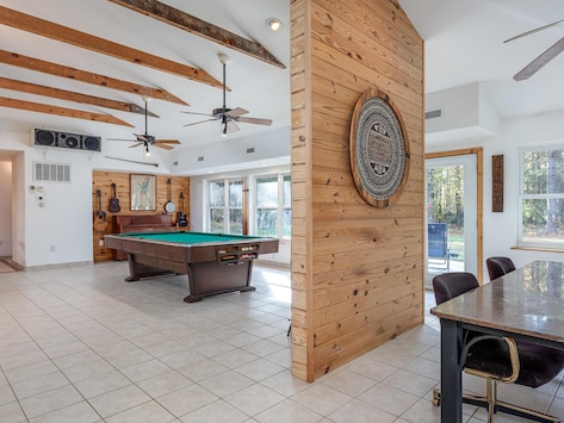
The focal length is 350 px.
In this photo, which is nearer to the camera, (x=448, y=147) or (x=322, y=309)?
(x=322, y=309)

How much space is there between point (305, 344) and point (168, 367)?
1151 mm

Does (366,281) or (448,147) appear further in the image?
(448,147)

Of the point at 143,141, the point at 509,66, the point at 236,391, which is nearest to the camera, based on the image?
the point at 236,391

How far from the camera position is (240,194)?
363 inches

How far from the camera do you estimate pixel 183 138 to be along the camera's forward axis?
861cm

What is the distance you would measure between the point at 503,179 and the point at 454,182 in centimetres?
66

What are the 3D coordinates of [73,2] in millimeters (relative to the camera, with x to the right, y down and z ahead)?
(-2308, -2314, 4059)

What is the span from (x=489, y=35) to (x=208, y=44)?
322cm

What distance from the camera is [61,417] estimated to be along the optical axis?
2.19m

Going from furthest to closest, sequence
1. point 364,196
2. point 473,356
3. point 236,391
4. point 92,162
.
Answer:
point 92,162
point 364,196
point 236,391
point 473,356

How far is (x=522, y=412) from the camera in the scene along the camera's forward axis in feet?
6.39

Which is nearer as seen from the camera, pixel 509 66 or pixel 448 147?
pixel 509 66

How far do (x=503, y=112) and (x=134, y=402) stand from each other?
5214mm

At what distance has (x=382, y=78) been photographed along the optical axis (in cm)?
330

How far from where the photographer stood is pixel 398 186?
3.43 meters

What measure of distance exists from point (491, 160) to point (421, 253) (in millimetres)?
2078

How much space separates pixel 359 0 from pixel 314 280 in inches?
94.8

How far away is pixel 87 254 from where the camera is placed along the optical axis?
27.3 feet

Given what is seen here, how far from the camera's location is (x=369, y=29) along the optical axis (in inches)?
124

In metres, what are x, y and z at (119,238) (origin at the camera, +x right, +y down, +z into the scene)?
(-2.69, 0.46, 6.01)

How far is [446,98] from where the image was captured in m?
4.37

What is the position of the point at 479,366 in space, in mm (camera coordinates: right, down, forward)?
(1025, 802, 1785)
